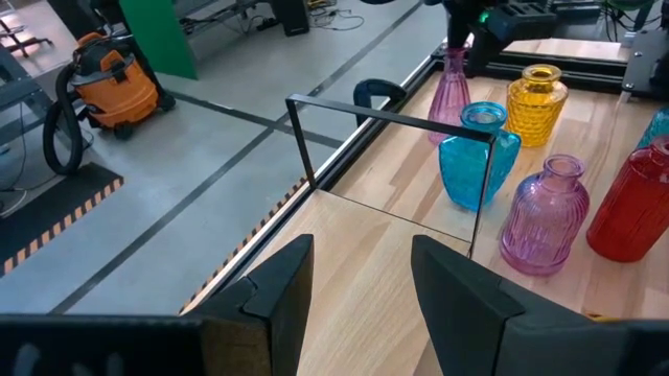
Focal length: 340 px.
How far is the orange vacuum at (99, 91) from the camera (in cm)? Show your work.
Real size ≈ 82.2 cm
Opposite edges: (44, 129), (145, 61)
Size in the image = √((145 − 44)² + (129 − 61)²) = 122 px
Distance from the camera = focal length × real size ÷ size in the image = 340 × 82.2 ÷ 122 = 229.1 cm
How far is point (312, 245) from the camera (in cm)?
9.8
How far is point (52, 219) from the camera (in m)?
1.927
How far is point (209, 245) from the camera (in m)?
1.598
